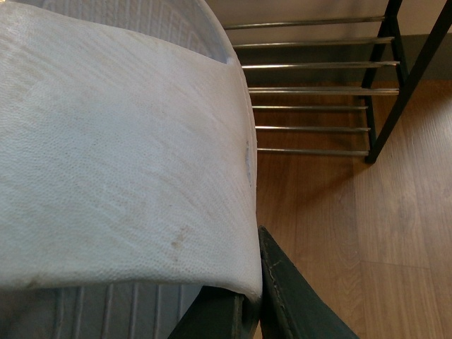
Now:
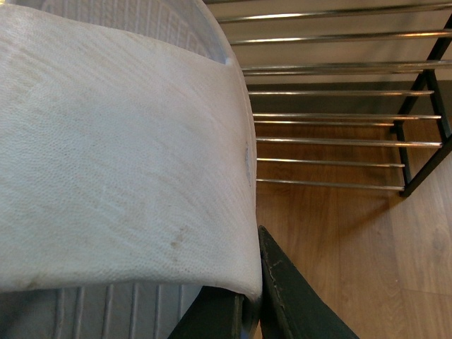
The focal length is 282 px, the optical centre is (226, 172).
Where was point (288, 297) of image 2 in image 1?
on the gripper
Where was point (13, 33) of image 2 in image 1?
moved
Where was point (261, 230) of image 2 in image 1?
on the gripper
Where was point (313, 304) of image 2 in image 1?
on the gripper
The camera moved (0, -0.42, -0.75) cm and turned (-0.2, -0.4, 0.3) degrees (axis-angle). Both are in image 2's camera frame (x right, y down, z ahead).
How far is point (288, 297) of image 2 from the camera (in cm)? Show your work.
Match in image 1: it moves with the camera, so can't triangulate
Estimated depth ≈ 6.5 cm
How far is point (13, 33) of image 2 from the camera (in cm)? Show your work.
Match in image 1: it moved, so can't triangulate
Estimated depth ≈ 6.6 cm
